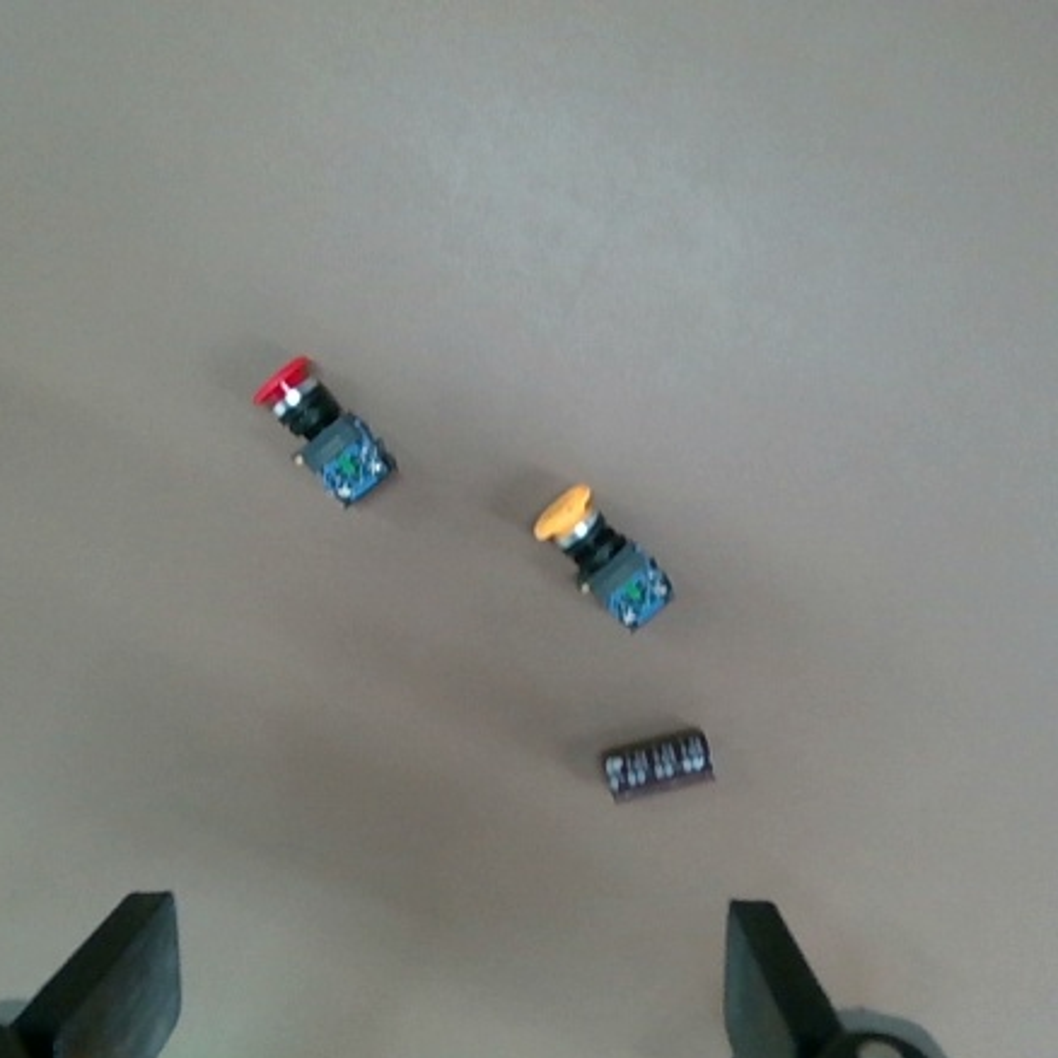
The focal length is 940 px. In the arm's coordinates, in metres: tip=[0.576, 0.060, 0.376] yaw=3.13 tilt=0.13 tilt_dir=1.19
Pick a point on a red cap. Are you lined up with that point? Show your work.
Red cap: at (300, 368)
Where the gripper would land: (528, 531)
Offset right in the image ≈ -0.117 m
Offset up in the image ≈ 0.093 m
Image right, in the arm's axes = (cos(yaw), sin(yaw)) = (cos(3.13), sin(3.13)) = (-1.000, 0.012)
Image up, in the arm's axes = (-sin(yaw), cos(yaw)) = (-0.012, -1.000)
Move = offset right × image right + offset up × image up = -0.117 × (-1.000, 0.012) + 0.093 × (-0.012, -1.000) = (0.116, -0.094) m
Target = tip + move = (0.576, 0.060) + (0.116, -0.094) = (0.692, -0.034) m
Length of the move = √(0.116² + (-0.094)²) = 0.149 m
Lined up (within 0.02 m)? 0.149 ≥ 0.02, so no
